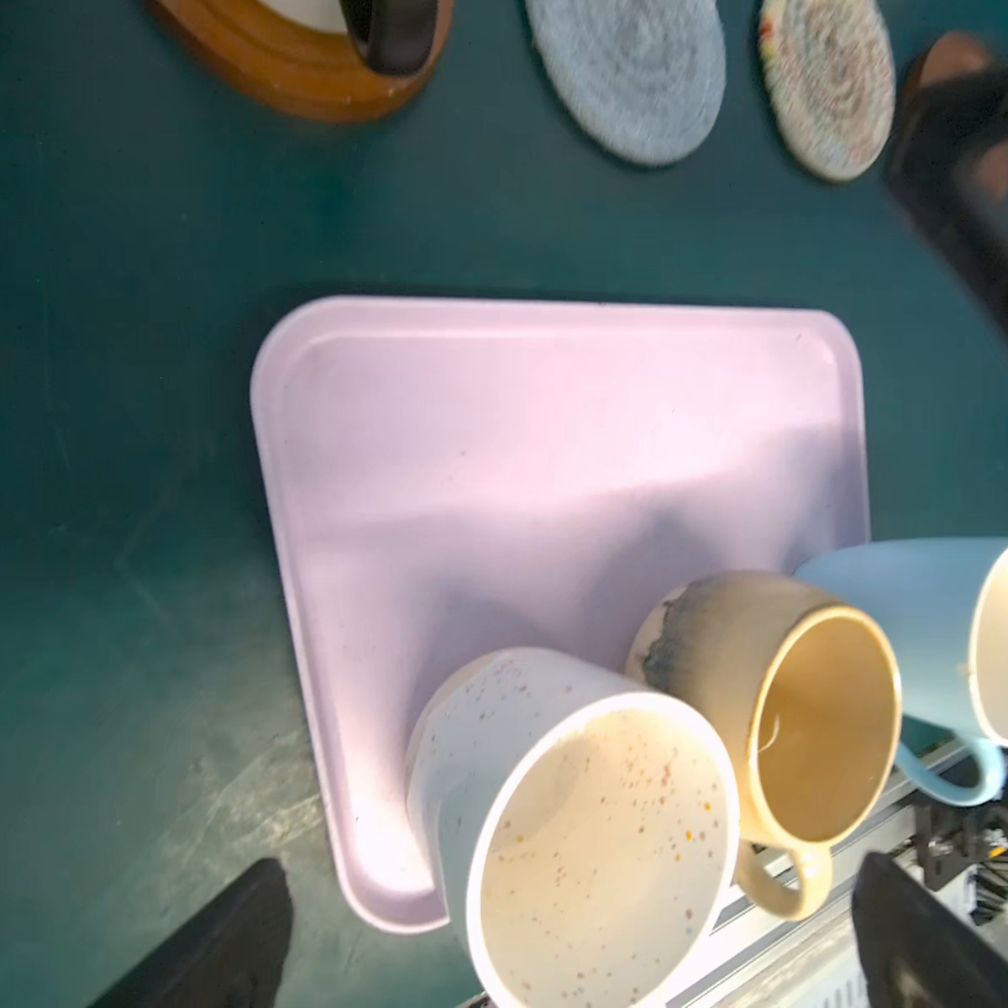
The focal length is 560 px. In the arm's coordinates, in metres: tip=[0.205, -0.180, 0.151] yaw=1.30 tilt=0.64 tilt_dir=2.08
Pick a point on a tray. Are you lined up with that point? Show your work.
Tray: pixel (561, 455)
Spot straight below the gripper: (392, 688)
Offset right in the image ≈ 0.071 m
Offset up in the image ≈ 0.086 m
Image right, in the arm's axes = (cos(yaw), sin(yaw)) = (cos(1.30), sin(1.30)) = (0.267, 0.964)
Image up, in the arm's axes = (-sin(yaw), cos(yaw)) = (-0.964, 0.267)
Move = offset right · image right + offset up · image up = 0.071 · (0.267, 0.964) + 0.086 · (-0.964, 0.267) = (-0.064, 0.091) m
Target = tip + move = (0.205, -0.180) + (-0.064, 0.091) = (0.141, -0.089) m
Length of the move = √((-0.064)² + 0.091²) = 0.111 m
Lined up (within 0.02 m)? 0.111 ≥ 0.02, so no
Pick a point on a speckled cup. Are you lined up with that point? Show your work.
Speckled cup: pixel (586, 837)
Spot straight below the gripper: (392, 688)
Offset right in the image ≈ 0.069 m
Offset up in the image ≈ -0.058 m
Image right, in the arm's axes = (cos(yaw), sin(yaw)) = (cos(1.30), sin(1.30)) = (0.267, 0.964)
Image up, in the arm's axes = (-sin(yaw), cos(yaw)) = (-0.964, 0.267)
Move = offset right · image right + offset up · image up = 0.069 · (0.267, 0.964) + (-0.058) · (-0.964, 0.267) = (0.074, 0.051) m
Target = tip + move = (0.205, -0.180) + (0.074, 0.051) = (0.279, -0.129) m
Length of the move = √(0.074² + 0.051²) = 0.090 m
Lined up (within 0.02 m)? 0.090 ≥ 0.02, so no
